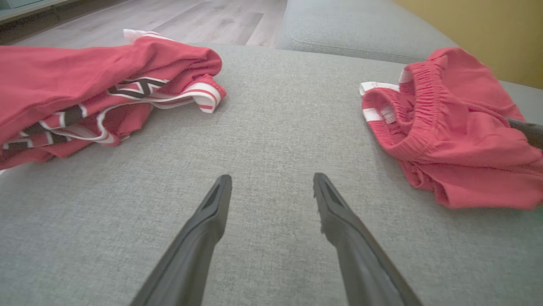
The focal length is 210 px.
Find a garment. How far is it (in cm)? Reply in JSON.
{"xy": [468, 158], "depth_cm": 14.1}
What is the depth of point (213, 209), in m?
0.081
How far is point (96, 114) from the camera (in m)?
0.164
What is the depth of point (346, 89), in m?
0.261
